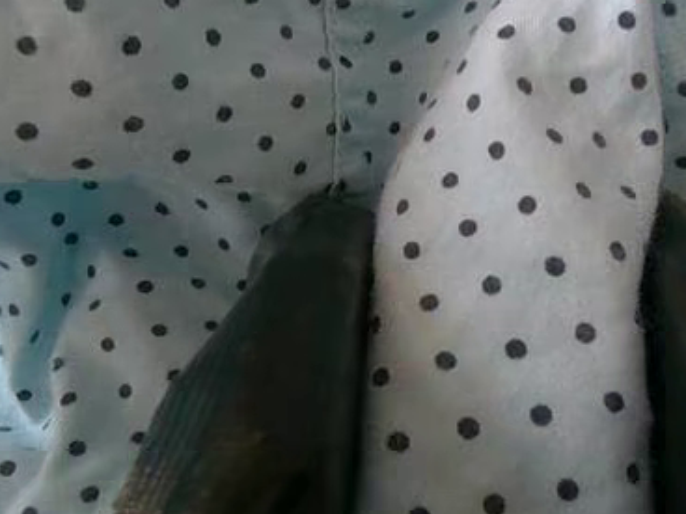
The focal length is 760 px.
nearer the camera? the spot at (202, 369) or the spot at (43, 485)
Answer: spot at (202, 369)
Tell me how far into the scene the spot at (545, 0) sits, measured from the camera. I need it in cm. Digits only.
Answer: 7.4
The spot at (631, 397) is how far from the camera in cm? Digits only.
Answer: 6.4
